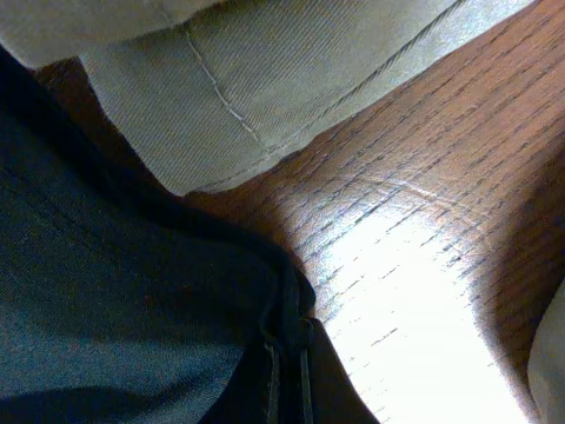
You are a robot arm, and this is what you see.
For this image, determine the depth of the point at <453, 193>.
Looks like 3.2 inches.
how far between the point at <240, 273> and the point at <429, 197>
Close to 1.7 inches.
the depth at the point at <400, 106>?
Roughly 2.9 inches from the viewpoint.
Range to the point at <240, 273>?
3.3 inches or so.
Could you estimate how far the point at <298, 154> is from the camera?
Its depth is about 3.0 inches.
Checking: how far is the point at <429, 197> from my camera right now?
About 3.2 inches.
Guess how far the point at <48, 348> is from the lens.
The depth is 3.4 inches.
